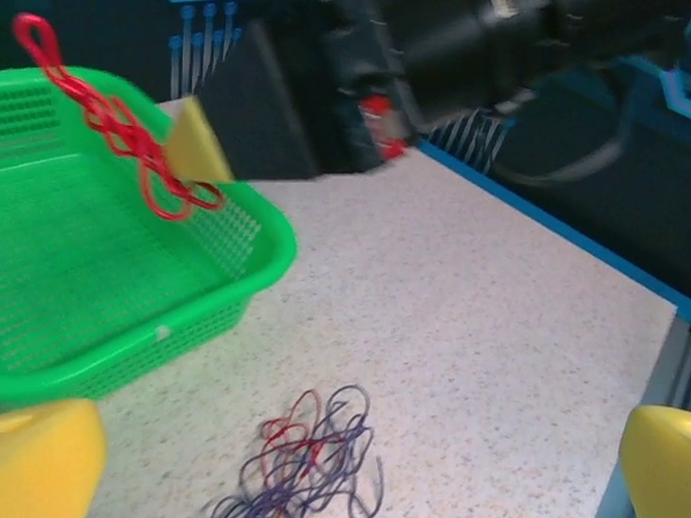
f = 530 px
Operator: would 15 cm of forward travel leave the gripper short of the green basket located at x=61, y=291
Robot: Yes.
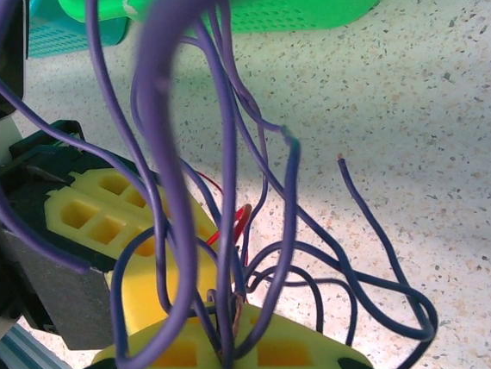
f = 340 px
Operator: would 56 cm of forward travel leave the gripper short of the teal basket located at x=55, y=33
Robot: No.
